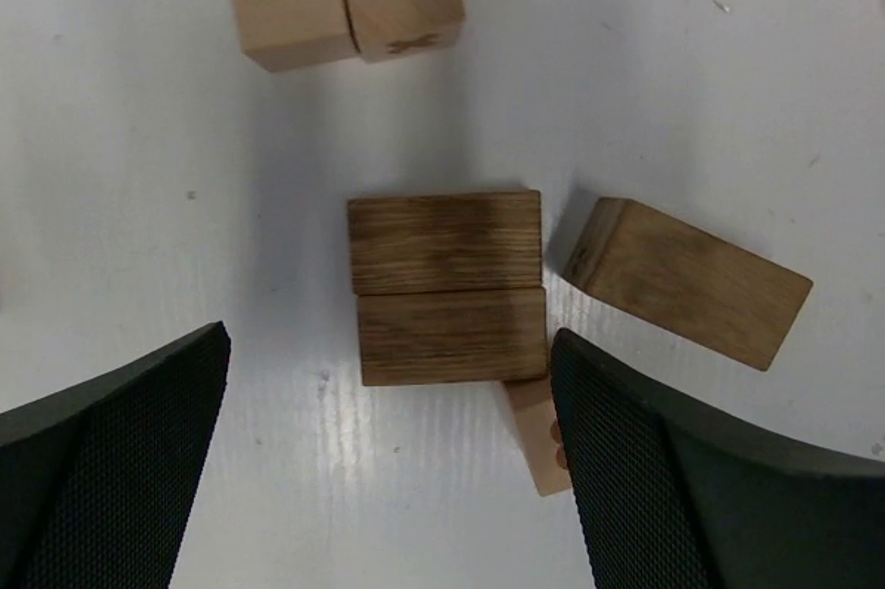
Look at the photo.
- sideways alignment to the small cube at x=290, y=15: Left 2.7 cm.
- forward reach from the fingertips to the small cube at x=290, y=15: 6.9 cm.
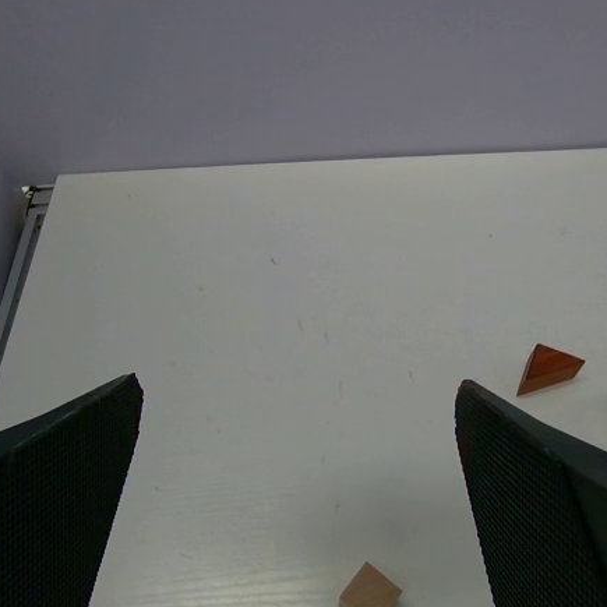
- sideways alignment to the reddish-brown triangular block at x=549, y=367: Right 20.1 cm.
- forward reach from the fingertips to the tan cube: 0.7 cm.
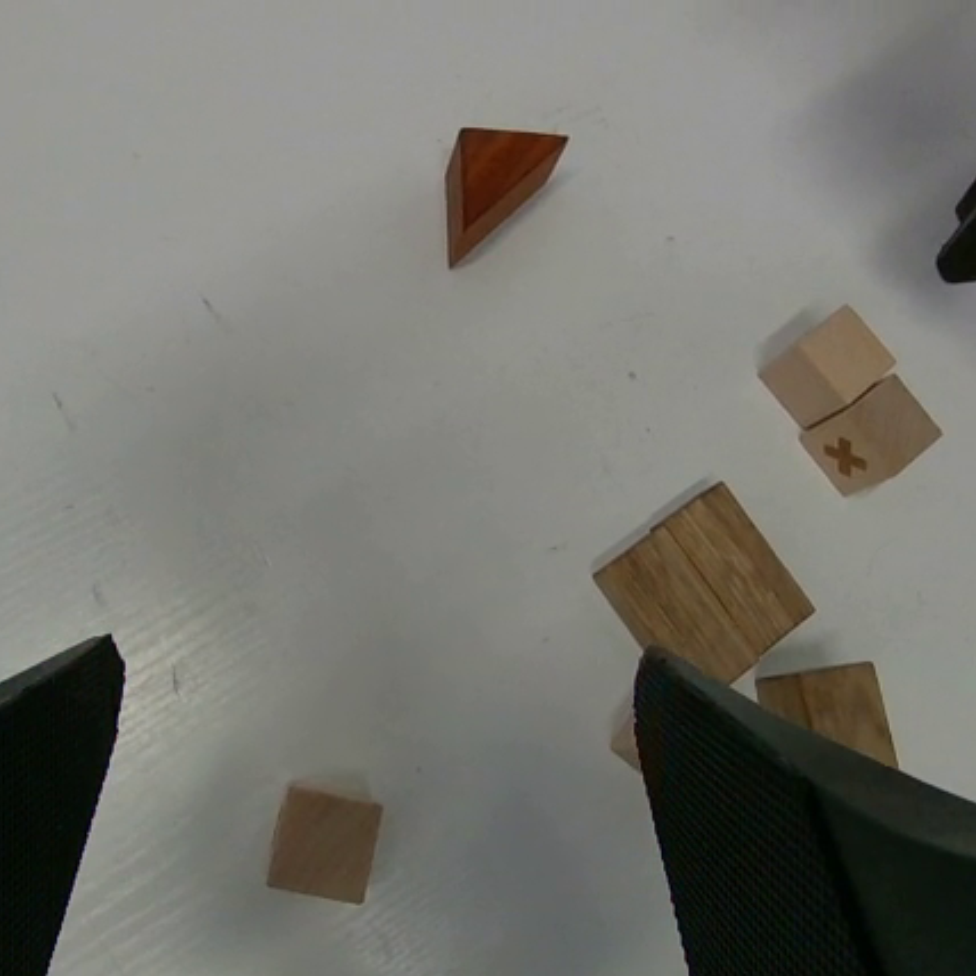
- sideways alignment to the small cube at x=327, y=831: Left 1.9 cm.
- forward reach from the fingertips to the tan cube at x=863, y=445: 16.1 cm.
